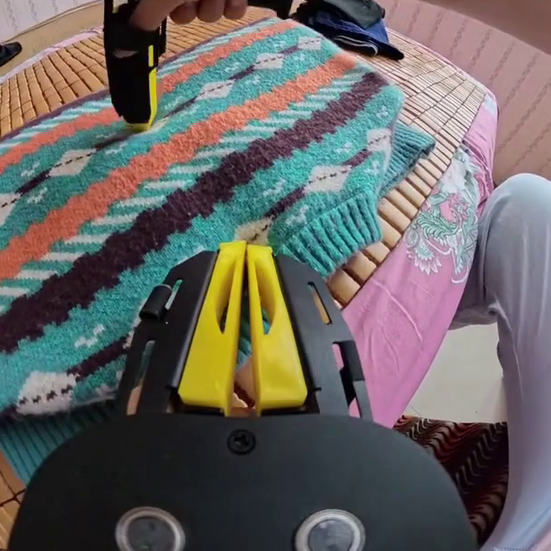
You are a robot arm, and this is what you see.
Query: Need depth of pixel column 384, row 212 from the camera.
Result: Roughly 0.274 meters
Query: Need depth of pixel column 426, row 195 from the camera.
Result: Roughly 0.301 meters
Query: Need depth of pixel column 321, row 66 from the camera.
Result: Roughly 0.260 meters
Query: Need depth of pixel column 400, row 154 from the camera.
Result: Roughly 0.270 meters
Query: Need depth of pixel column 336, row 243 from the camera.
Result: Roughly 0.201 meters
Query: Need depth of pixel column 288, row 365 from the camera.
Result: Roughly 0.075 meters
